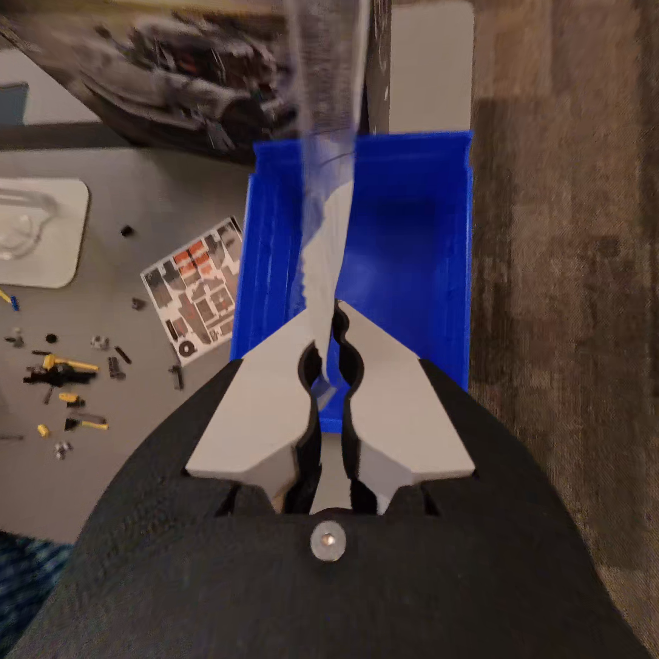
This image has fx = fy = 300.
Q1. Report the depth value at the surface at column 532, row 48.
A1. 105.4 cm

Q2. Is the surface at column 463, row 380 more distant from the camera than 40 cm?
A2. no

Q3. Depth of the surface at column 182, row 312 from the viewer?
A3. 41.9 cm

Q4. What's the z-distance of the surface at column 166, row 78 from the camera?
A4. 29.7 cm

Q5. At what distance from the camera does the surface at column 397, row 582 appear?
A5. 4.5 cm

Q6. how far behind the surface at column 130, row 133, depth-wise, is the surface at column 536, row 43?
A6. 62.2 cm

